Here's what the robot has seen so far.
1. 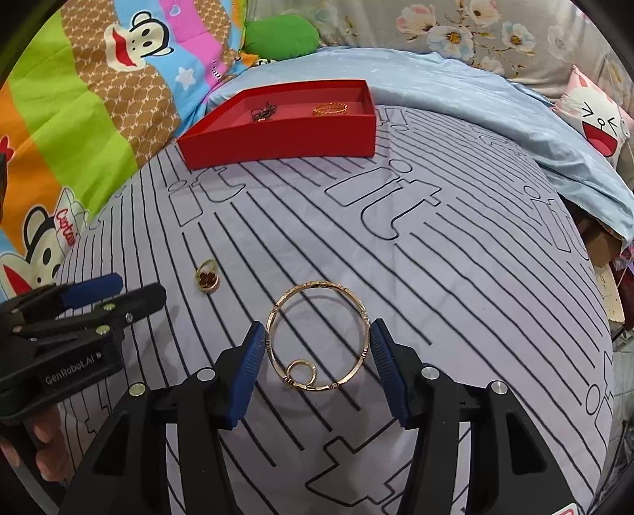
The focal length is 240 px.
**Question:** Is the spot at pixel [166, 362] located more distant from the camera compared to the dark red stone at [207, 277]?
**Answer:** Nope.

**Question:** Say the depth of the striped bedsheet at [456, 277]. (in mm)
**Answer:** 152 mm.

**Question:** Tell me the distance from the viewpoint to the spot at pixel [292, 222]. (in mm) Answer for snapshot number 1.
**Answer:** 198 mm.

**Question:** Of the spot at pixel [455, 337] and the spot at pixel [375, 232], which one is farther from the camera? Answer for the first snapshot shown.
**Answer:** The spot at pixel [375, 232].

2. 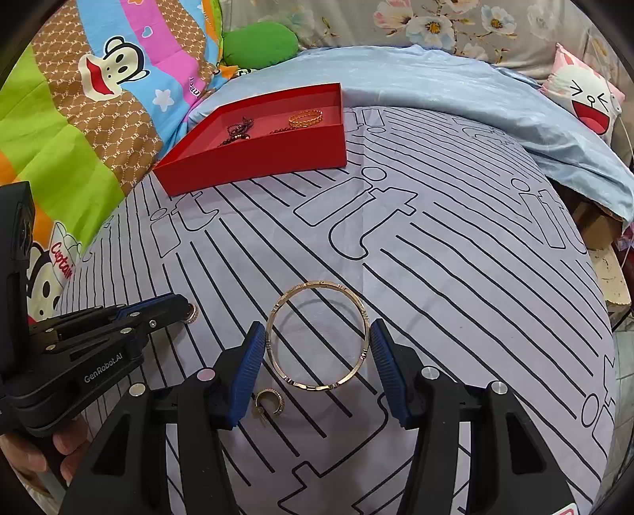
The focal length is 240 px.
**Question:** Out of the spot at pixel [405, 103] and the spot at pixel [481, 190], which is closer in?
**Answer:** The spot at pixel [481, 190].

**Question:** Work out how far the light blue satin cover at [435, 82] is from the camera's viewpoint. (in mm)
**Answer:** 369 mm.

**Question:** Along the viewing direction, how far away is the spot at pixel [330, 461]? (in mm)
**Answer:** 101 mm.

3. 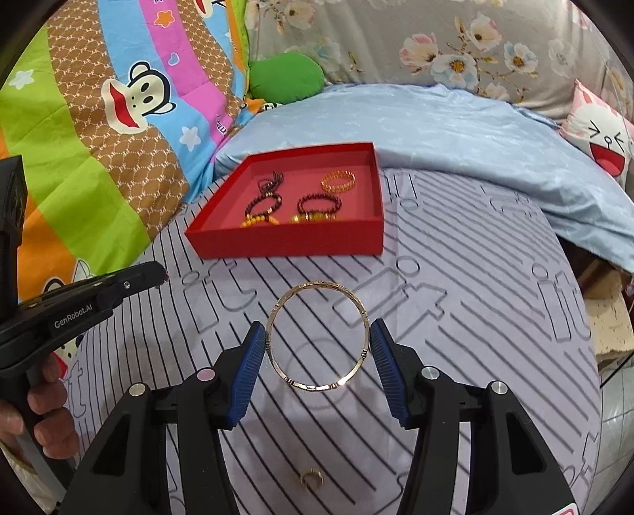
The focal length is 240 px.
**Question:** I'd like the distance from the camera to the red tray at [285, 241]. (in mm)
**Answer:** 267 mm.

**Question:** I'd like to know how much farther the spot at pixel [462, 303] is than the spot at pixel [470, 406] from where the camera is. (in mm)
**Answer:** 146 mm.

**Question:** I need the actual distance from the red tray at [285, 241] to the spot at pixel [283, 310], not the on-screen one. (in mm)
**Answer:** 76 mm.

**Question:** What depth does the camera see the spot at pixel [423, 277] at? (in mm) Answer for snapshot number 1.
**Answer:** 156 mm.

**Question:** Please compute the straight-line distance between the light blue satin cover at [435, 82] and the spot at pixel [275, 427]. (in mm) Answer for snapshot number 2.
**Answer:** 611 mm.

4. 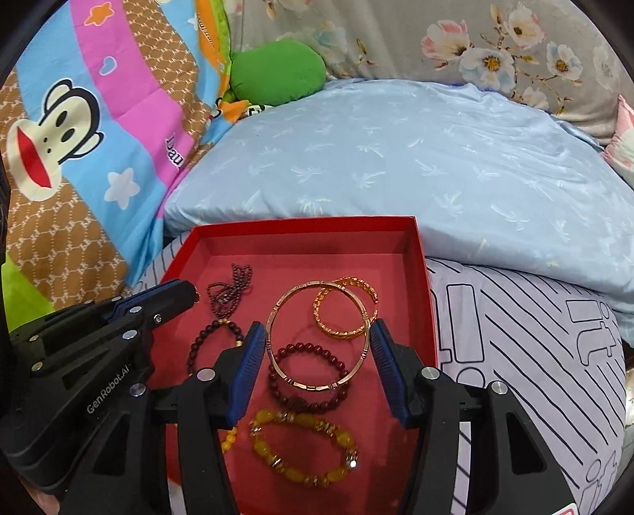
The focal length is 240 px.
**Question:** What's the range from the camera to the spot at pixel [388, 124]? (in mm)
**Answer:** 405 mm.

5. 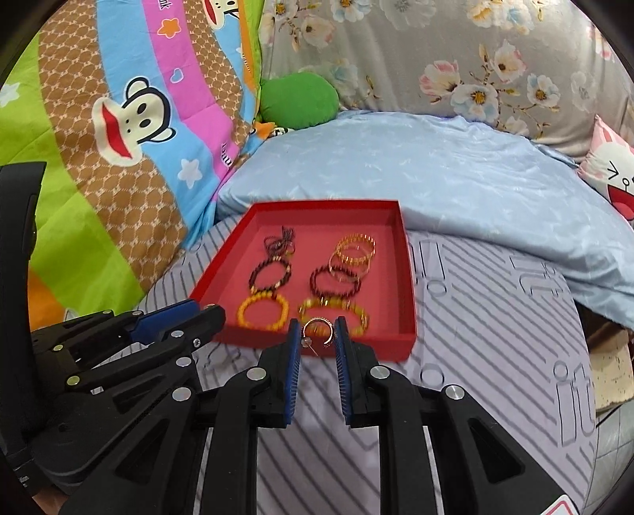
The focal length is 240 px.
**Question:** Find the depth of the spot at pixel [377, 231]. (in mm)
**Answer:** 380 mm.

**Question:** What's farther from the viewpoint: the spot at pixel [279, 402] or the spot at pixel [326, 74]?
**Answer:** The spot at pixel [326, 74].

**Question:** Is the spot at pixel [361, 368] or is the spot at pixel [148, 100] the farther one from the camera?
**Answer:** The spot at pixel [148, 100].

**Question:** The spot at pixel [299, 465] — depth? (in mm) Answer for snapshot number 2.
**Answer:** 101 mm.

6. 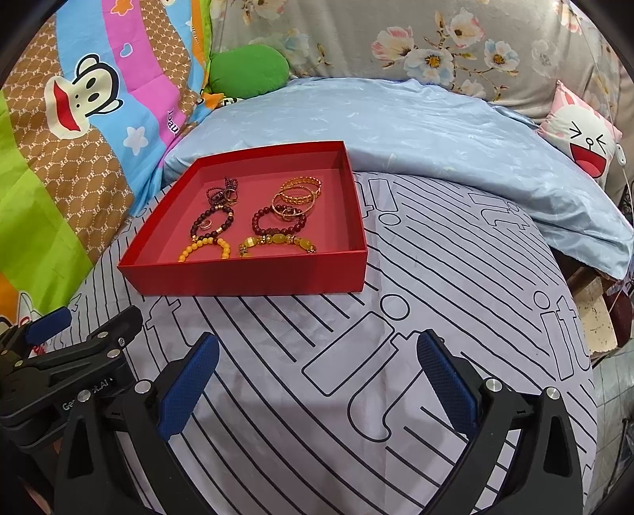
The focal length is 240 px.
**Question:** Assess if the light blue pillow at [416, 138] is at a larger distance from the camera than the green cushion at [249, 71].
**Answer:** Nope.

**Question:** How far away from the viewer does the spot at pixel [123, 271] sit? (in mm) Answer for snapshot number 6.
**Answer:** 190 mm.

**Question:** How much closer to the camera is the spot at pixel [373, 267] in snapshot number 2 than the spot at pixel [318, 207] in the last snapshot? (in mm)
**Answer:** 129 mm.

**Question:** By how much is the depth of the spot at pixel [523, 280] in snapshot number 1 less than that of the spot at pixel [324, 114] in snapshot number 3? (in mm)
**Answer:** 469 mm.

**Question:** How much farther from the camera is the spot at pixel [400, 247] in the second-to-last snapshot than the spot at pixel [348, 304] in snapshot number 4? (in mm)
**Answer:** 95 mm.

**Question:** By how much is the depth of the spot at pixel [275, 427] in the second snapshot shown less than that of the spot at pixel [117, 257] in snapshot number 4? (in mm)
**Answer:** 153 mm.

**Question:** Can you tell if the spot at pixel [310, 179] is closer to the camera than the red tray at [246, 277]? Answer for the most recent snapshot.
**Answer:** Nope.

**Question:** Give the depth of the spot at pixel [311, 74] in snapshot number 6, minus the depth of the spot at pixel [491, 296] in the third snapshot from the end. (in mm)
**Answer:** 662 mm.

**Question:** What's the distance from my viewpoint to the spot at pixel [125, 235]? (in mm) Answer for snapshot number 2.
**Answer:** 257 mm.

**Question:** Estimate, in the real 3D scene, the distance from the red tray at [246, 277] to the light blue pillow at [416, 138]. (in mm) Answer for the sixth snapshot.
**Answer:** 382 mm.

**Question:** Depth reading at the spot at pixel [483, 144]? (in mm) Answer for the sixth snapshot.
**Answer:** 383 mm.

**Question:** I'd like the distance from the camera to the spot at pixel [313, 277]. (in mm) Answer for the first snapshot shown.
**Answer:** 166 mm.

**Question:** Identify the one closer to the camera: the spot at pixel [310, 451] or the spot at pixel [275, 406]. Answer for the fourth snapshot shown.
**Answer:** The spot at pixel [310, 451].

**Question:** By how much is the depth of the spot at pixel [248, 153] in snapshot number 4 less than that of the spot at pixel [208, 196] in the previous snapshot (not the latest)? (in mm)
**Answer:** 78 mm.

